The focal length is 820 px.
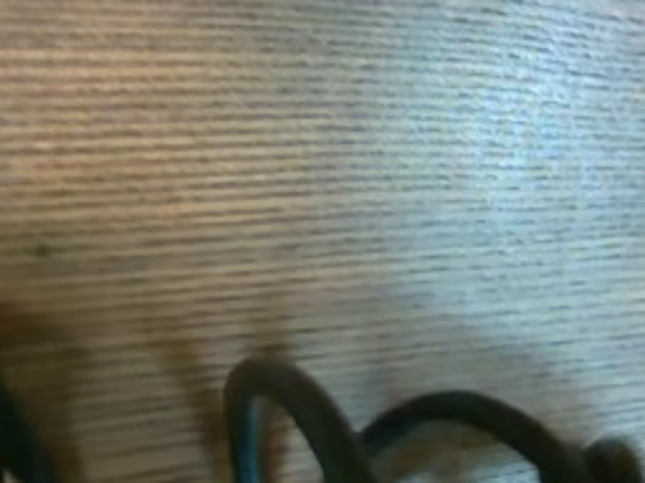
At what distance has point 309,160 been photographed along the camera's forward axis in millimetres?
149

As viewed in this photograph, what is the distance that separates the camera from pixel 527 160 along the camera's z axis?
171 millimetres

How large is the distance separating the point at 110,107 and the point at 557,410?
13.0 centimetres

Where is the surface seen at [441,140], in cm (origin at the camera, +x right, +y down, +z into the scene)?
(2.3, -1.9, 16.0)

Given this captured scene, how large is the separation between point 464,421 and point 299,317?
5.1 cm

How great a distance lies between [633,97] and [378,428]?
8.8cm

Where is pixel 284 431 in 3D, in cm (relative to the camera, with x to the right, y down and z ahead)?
(-0.8, 3.9, 16.5)

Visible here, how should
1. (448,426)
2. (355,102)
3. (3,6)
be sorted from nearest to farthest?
(3,6)
(355,102)
(448,426)

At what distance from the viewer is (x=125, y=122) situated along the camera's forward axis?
0.133m

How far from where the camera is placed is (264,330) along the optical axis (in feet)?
0.511

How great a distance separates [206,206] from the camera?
0.468 ft

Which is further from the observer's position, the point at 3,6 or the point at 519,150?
the point at 519,150

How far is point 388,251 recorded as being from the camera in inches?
6.40

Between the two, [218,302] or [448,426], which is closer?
[218,302]

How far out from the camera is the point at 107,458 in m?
0.150

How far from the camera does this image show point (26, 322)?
13.5 centimetres

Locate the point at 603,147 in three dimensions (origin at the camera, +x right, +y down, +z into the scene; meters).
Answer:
(0.059, -0.019, 0.178)

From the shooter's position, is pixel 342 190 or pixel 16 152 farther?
pixel 342 190

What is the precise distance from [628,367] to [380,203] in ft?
0.295

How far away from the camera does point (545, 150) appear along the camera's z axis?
0.563ft

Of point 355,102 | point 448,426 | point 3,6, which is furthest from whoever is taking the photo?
point 448,426

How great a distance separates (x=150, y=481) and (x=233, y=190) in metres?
0.059

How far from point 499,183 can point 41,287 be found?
9.1 cm
